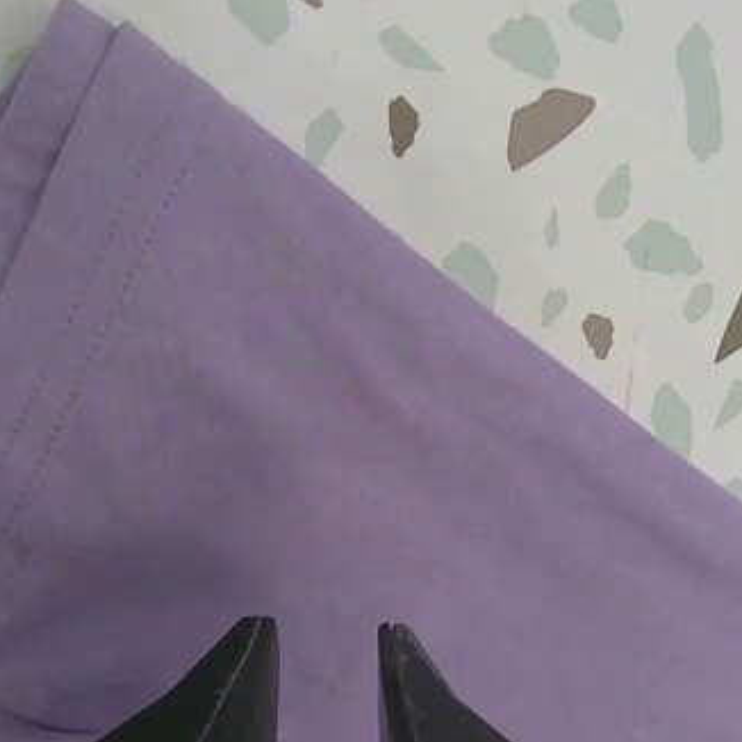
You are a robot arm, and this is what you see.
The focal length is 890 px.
Input: How far to the left or right of where the gripper is pointing is the cloth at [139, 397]?
Output: That's 3.7 cm to the left.
Input: In the direction the fingers point, how far is the cloth ahead of the jaws?
Output: I'd say 4.9 cm.
